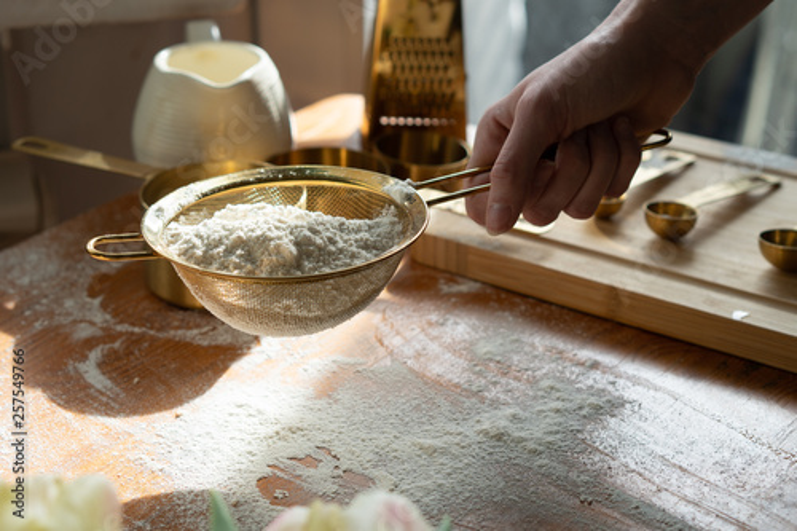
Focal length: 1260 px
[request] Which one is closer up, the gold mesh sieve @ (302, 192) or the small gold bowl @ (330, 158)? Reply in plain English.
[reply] Weighing the gold mesh sieve @ (302, 192) against the small gold bowl @ (330, 158) for camera distance, the nearer is the gold mesh sieve.
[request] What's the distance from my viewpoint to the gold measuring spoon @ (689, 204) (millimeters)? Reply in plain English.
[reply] The camera is separated from the gold measuring spoon @ (689, 204) by 754 mm.
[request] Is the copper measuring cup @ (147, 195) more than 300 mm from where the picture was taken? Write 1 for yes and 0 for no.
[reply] 1
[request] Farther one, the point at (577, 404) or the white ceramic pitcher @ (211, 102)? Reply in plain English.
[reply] Measured from the camera, the farther of the point at (577, 404) and the white ceramic pitcher @ (211, 102) is the white ceramic pitcher @ (211, 102).
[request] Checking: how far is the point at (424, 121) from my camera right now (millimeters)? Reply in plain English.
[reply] The range from the camera to the point at (424, 121) is 864 mm.
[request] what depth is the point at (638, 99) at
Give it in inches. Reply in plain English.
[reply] The point at (638, 99) has a depth from the camera of 26.3 in.
